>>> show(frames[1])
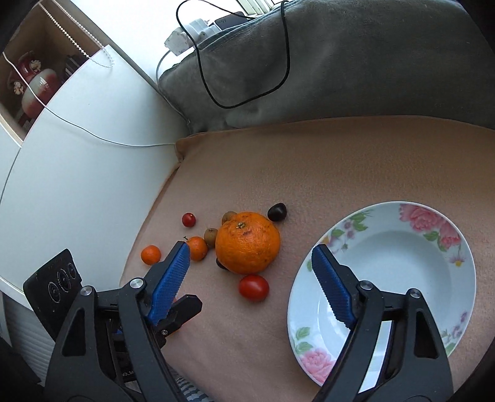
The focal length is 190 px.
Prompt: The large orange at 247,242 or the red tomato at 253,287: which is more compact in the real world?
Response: the red tomato

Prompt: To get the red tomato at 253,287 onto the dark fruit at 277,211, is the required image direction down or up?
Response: up

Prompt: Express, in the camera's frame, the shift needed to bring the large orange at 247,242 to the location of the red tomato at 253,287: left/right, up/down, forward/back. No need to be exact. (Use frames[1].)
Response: 1 cm to the right, 5 cm down, 1 cm back

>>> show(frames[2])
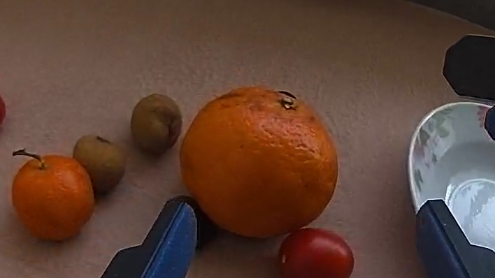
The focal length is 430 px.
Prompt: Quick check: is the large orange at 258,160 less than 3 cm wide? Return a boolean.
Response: false

